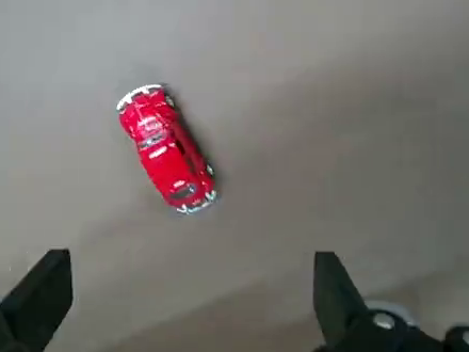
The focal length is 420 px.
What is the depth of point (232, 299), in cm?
39.3
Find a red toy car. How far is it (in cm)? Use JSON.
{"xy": [171, 159], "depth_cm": 33.8}
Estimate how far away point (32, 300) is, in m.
0.112
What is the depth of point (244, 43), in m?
0.347
